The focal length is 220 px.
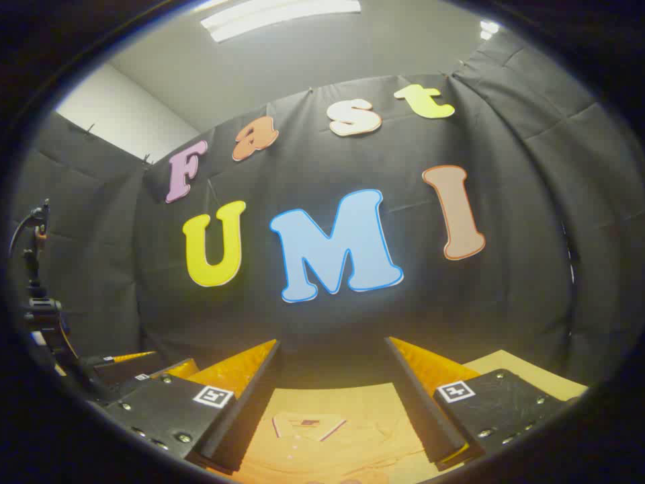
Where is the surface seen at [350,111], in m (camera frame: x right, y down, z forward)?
(0.107, -0.609, 0.727)

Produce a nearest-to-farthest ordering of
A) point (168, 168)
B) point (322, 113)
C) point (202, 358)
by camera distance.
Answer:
1. point (202, 358)
2. point (322, 113)
3. point (168, 168)

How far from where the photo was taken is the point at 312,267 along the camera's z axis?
59.9 cm

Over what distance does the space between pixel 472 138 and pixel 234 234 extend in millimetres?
937

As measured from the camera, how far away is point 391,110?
68.9 centimetres

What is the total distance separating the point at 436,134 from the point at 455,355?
2.730 feet

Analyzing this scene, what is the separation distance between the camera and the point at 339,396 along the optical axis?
465mm

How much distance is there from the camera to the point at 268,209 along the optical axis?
0.683 metres

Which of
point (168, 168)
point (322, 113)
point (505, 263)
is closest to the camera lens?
point (505, 263)

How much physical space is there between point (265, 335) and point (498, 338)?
2.408ft

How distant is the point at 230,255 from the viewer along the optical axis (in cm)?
64.1

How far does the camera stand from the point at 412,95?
68.2 centimetres

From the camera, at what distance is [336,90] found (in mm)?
798

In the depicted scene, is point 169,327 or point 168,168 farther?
point 168,168

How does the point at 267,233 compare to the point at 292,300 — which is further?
the point at 267,233

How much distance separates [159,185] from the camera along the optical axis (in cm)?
84.2

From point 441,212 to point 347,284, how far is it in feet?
1.157

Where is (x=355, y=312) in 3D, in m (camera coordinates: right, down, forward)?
(0.085, 0.211, 0.539)

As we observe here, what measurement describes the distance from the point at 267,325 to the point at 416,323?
42.7 centimetres

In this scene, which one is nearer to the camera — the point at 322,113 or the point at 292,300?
the point at 292,300

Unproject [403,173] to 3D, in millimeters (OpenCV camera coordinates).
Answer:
(245, -241, 597)

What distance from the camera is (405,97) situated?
0.687 m

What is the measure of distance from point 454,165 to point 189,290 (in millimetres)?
1024
